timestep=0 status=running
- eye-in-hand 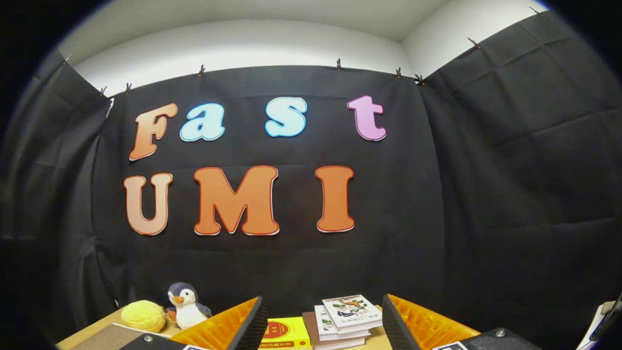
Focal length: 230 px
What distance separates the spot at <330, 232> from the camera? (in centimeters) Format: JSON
{"answer_cm": 92.7}
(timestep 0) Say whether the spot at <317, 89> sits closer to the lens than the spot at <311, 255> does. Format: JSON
{"answer": false}
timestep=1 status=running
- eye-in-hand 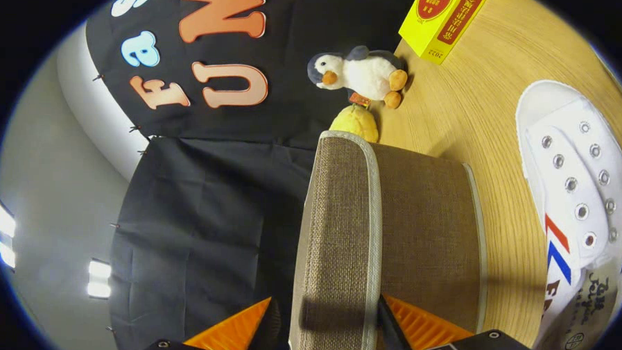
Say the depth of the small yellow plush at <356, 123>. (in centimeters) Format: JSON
{"answer_cm": 52.9}
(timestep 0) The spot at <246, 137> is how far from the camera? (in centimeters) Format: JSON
{"answer_cm": 101.3}
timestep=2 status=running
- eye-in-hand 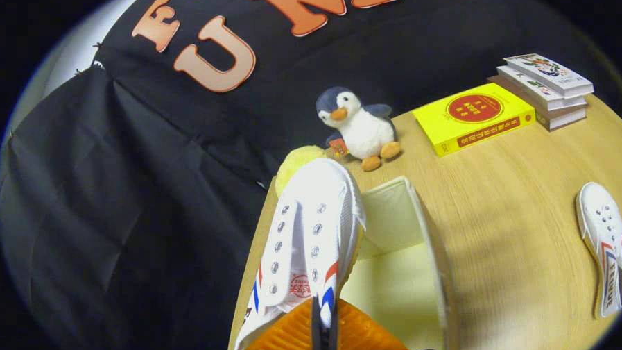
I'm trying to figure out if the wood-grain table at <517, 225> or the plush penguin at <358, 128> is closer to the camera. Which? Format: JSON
{"answer": "wood-grain table"}
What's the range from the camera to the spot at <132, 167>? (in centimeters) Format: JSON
{"answer_cm": 77.1}
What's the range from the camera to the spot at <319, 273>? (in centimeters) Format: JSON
{"answer_cm": 13.1}
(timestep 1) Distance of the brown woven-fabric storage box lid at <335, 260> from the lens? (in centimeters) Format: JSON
{"answer_cm": 13.2}
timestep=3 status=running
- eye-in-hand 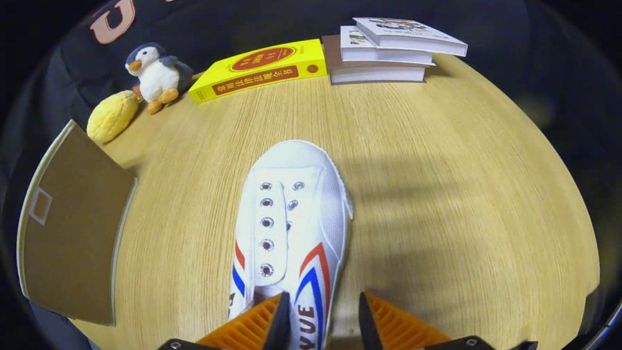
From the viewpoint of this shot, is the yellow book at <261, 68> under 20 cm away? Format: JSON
{"answer": false}
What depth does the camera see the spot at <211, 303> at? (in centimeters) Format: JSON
{"answer_cm": 16.3}
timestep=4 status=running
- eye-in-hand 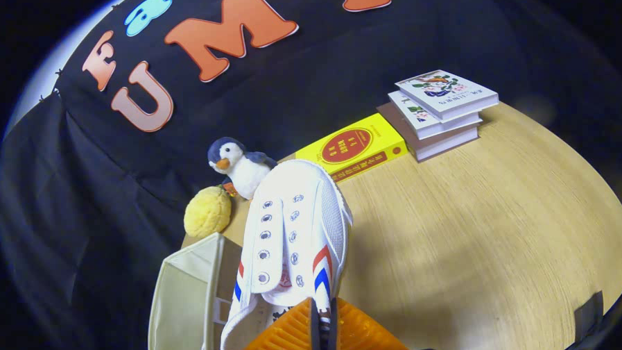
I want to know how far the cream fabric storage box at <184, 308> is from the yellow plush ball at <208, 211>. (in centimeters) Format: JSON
{"answer_cm": 32.3}
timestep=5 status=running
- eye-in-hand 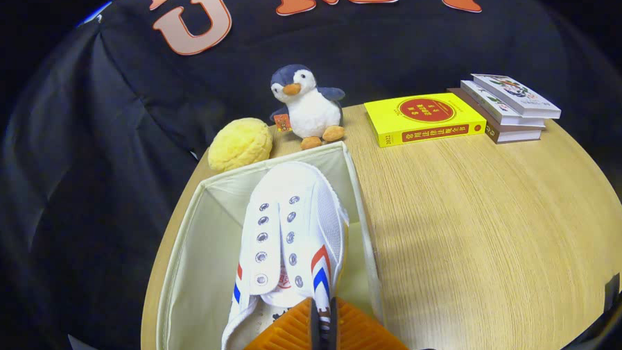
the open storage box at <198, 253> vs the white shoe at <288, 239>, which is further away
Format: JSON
{"answer": "open storage box"}
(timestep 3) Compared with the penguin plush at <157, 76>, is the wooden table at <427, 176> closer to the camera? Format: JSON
{"answer": true}
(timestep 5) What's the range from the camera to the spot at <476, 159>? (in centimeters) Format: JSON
{"answer_cm": 36.4}
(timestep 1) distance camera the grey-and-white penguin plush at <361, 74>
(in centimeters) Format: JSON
{"answer_cm": 43.0}
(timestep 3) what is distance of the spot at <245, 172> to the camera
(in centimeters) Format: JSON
{"answer_cm": 25.2}
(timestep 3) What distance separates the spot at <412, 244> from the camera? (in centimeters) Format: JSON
{"answer_cm": 16.8}
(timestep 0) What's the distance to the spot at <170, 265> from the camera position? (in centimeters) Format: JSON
{"answer_cm": 81.0}
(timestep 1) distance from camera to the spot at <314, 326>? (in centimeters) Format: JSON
{"answer_cm": 10.8}
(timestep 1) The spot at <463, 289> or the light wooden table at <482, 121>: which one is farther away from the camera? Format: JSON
{"answer": "light wooden table at <482, 121>"}
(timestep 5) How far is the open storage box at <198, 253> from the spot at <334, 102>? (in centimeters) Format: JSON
{"answer_cm": 44.7}
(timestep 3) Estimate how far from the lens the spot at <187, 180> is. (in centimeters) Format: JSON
{"answer_cm": 26.5}
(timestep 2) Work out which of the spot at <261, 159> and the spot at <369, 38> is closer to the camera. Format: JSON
{"answer": "spot at <369, 38>"}
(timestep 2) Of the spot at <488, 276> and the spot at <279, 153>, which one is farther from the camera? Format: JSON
{"answer": "spot at <279, 153>"}
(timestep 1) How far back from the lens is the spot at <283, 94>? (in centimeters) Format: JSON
{"answer_cm": 89.4}
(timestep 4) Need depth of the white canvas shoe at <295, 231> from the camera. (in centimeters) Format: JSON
{"answer_cm": 15.2}
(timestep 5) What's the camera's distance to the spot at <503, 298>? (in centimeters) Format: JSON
{"answer_cm": 17.1}
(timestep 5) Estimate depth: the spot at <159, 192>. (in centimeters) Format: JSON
{"answer_cm": 85.6}
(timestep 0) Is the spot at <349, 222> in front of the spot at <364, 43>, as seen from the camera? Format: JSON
{"answer": true}
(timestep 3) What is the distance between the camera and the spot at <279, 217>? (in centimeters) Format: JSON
{"answer_cm": 14.9}
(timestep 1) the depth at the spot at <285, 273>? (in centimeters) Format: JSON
{"answer_cm": 97.9}
